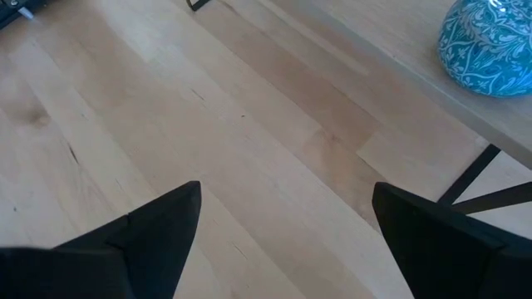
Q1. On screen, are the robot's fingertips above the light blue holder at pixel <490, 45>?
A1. no

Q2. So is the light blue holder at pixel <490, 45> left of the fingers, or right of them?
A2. right

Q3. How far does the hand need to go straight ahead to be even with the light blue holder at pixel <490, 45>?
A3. about 3.0cm

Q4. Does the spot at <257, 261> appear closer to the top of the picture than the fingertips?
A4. no

